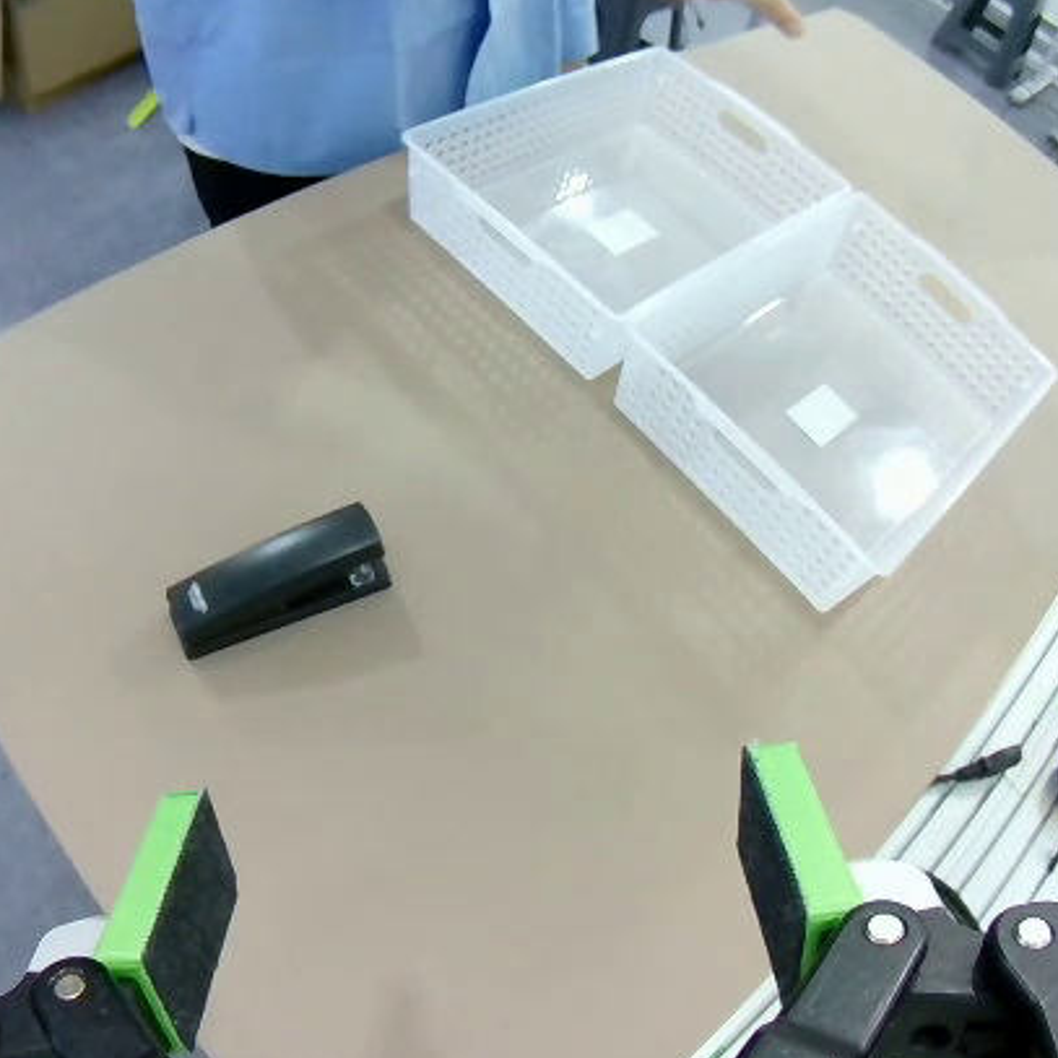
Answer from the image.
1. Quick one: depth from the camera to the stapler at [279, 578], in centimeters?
47.6 centimeters
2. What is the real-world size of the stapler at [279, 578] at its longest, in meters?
0.114 meters
